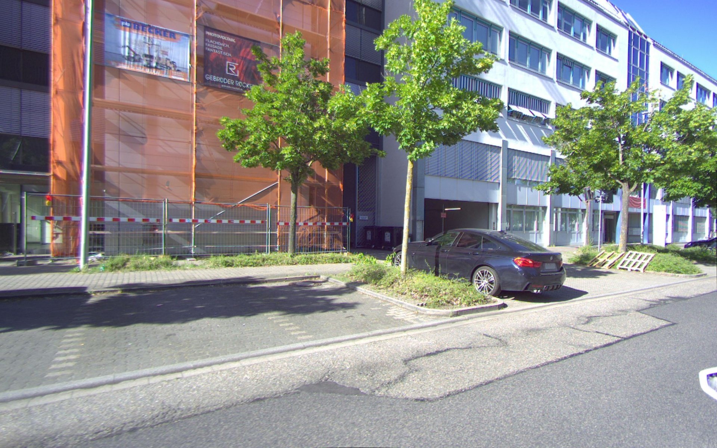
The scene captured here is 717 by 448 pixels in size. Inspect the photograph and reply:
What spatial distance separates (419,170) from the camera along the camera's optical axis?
65.2ft

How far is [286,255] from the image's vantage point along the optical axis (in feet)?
39.0

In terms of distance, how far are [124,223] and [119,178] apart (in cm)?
152

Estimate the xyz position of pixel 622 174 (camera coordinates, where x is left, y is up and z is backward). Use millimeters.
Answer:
(-10457, 2015, -14723)

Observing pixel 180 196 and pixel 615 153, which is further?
pixel 615 153

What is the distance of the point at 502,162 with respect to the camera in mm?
23647

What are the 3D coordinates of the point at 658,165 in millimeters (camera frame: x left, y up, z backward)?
(-11109, 2211, -13727)

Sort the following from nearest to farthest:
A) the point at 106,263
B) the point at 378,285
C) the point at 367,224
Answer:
the point at 378,285 < the point at 106,263 < the point at 367,224

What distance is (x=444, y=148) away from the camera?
2095cm

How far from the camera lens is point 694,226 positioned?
141 ft

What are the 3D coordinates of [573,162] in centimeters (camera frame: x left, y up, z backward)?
(-1217, 351, -2111)

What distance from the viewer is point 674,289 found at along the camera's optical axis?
9.34 m

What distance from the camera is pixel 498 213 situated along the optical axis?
23.6m

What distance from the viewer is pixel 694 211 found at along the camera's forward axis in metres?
42.5

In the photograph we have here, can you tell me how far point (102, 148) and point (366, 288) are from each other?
35.4 ft

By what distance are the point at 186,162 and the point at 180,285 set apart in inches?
296

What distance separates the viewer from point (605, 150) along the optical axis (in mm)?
15044

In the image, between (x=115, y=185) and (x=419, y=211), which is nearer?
(x=115, y=185)

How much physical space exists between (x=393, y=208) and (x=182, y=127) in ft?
38.4

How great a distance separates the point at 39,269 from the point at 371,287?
7.60 metres

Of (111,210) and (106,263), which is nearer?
(106,263)

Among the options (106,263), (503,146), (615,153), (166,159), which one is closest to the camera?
(106,263)

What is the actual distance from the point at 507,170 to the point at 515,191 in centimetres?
154
